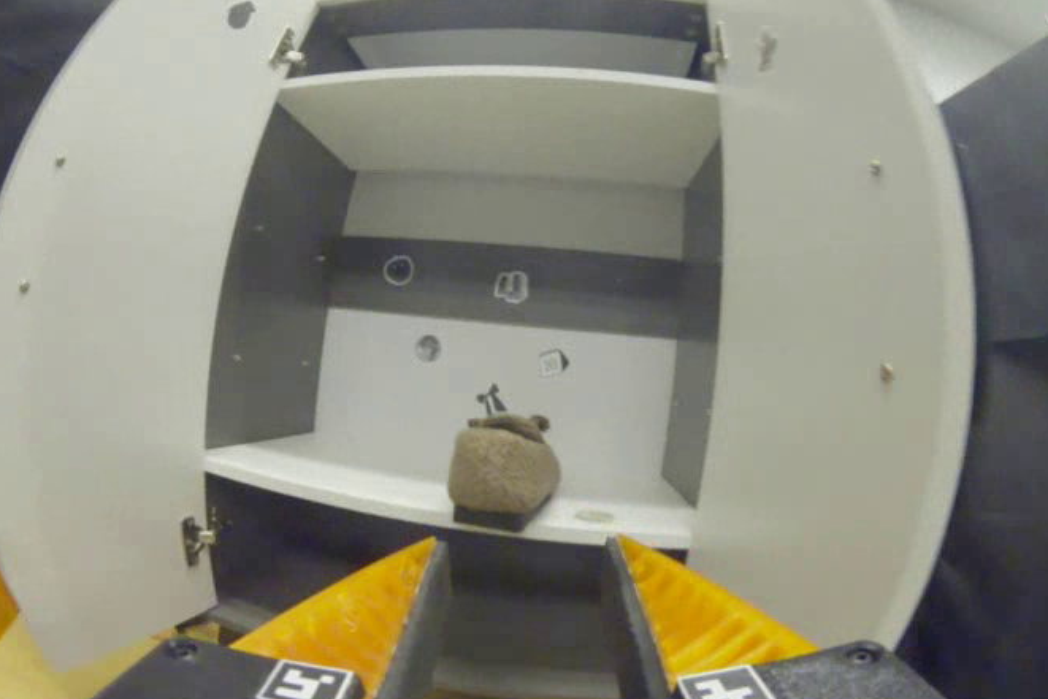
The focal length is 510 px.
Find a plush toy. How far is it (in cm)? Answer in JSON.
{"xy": [506, 466], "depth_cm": 33.9}
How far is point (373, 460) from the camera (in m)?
0.667
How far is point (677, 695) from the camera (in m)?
0.064
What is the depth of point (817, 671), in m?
0.060
